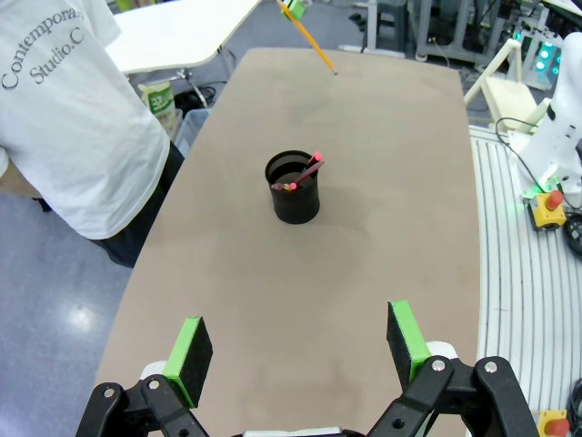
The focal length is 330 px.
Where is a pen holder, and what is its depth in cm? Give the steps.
Location: (296, 207)
Edges: (285, 151), (304, 222)
Apparent size = sqrt((304 - 285)^2 + (222 - 151)^2) = 73 px
Actual size: about 12.4 cm
Distance = focal length * actual size / apparent size = 330 * 12.4 / 73 = 56.1 cm
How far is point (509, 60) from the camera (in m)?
2.000
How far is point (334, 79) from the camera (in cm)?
76.7
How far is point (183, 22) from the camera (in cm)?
105.0
